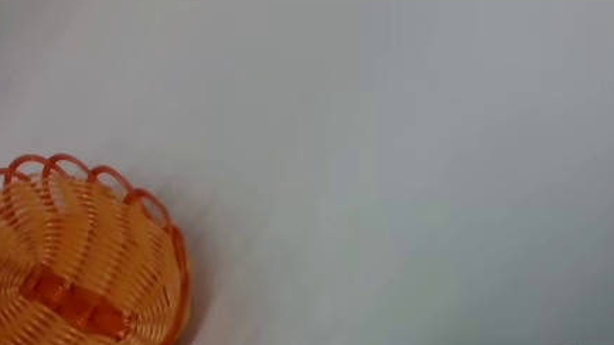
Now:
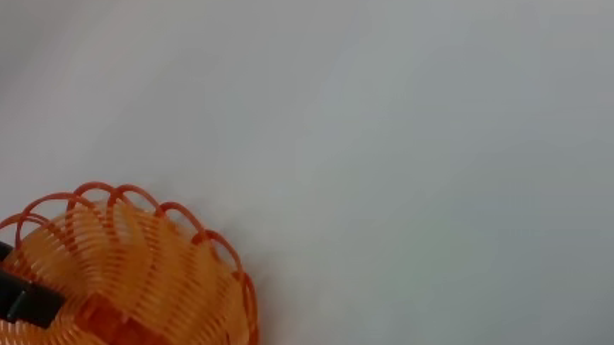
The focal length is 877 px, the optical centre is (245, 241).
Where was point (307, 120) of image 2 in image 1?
[235, 80]
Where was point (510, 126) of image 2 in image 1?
[426, 71]
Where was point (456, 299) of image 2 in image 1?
[380, 239]
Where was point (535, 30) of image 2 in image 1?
out of view
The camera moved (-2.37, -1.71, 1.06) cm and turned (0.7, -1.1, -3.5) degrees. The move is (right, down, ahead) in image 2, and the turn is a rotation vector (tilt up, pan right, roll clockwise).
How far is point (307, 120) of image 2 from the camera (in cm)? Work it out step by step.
Same point in image 1: (235, 80)
Lens distortion: small
With the camera's turn undone = (235, 80) rotated by (-0.7, 1.1, 3.5) degrees = (261, 91)
Disparity in x = 261 - 307 = -46 px
Pixels from centre = 261 - 245 = 16 px
Depth = (focal length * move right - pixels from centre * move ahead) / disparity = (877 * (-2.37) - 16 * 1.06) / (-46) = (-2078.49 - 16.96) / (-46) = -2095.45 / (-46) = 45.6 cm
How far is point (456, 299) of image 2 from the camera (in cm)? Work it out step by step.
Same point in image 1: (380, 239)
Lens distortion: small
With the camera's turn undone = (380, 239) rotated by (-0.7, 1.1, 3.5) degrees = (397, 259)
Disparity in x = 397 - 456 = -59 px
Pixels from centre = 397 - 245 = 152 px
Depth = (focal length * move right - pixels from centre * move ahead) / disparity = (877 * (-2.37) - 152 * 1.06) / (-59) = (-2078.49 - 161.12) / (-59) = -2239.61 / (-59) = 38.0 cm
